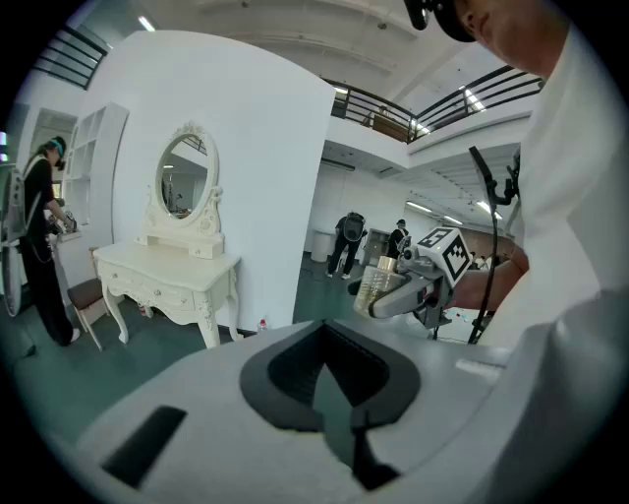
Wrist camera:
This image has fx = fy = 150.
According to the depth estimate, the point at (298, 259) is 110.8 centimetres from the camera.
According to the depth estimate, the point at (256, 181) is 91.9 centimetres from the camera.
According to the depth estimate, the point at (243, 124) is 79.3 centimetres from the camera.
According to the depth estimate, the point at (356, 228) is 318.0 centimetres from the camera.
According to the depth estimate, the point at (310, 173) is 96.8 centimetres from the camera.
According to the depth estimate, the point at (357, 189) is 370.7 centimetres from the camera.
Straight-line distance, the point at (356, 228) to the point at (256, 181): 259.7 centimetres.
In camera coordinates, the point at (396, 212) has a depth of 400.1 centimetres.
